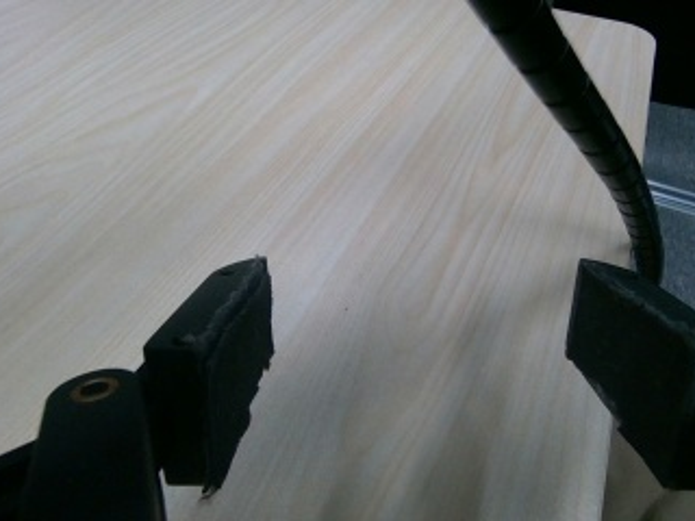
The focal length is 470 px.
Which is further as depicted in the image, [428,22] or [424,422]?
[428,22]

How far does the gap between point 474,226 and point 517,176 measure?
0.041m

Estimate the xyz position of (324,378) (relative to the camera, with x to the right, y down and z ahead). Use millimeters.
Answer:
(-7, 38, 153)

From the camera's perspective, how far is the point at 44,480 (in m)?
0.053

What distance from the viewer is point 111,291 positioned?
17.9 cm

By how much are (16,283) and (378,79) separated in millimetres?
203

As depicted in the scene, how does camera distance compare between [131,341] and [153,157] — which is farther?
[153,157]

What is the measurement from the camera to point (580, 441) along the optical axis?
137 millimetres

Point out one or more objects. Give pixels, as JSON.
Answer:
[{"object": "black ribbed cable", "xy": [583, 120]}]

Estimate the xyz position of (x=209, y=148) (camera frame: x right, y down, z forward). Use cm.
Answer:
(-6.6, -5.4, 23.3)

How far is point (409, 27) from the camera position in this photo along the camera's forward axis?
31.7 centimetres

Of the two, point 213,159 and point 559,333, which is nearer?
point 559,333

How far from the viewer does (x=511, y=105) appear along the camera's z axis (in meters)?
0.255

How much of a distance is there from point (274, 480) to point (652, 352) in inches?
4.09

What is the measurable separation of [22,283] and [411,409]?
0.150 m

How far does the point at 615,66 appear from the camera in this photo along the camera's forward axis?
28.3cm

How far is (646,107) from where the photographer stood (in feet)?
0.829

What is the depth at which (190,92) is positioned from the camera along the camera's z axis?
0.871 feet
